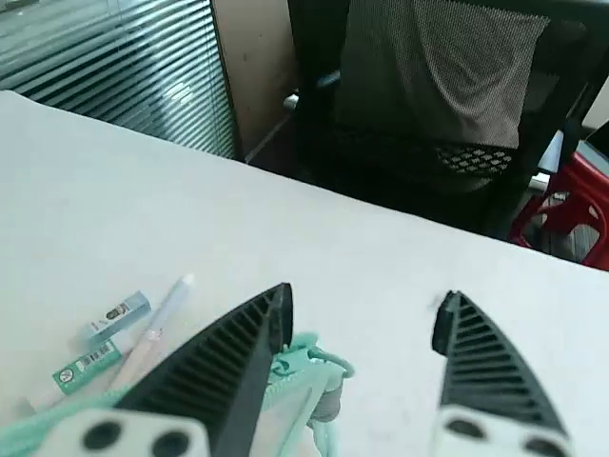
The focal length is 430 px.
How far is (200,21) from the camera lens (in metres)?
1.14

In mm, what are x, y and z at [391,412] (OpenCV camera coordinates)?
(63, 150, 352)

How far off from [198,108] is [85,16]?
0.42 meters

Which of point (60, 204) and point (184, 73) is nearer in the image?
point (60, 204)

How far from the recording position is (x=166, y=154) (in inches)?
22.81

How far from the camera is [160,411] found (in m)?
0.08

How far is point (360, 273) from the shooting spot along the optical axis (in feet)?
1.50

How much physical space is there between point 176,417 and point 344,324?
1.104ft

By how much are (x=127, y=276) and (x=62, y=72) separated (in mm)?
621

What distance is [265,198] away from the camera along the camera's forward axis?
53.1 centimetres

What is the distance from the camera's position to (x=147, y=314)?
0.40m

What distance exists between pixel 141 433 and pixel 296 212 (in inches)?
17.53

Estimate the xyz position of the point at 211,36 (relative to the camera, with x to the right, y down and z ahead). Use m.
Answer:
(-0.284, -0.533, 1.194)

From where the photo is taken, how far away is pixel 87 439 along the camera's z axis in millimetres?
74

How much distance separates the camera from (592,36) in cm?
56.6

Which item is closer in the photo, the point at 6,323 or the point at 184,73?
the point at 6,323

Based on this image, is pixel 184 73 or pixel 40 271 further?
pixel 184 73

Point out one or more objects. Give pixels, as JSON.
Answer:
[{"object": "black mesh chair", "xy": [428, 86]}]
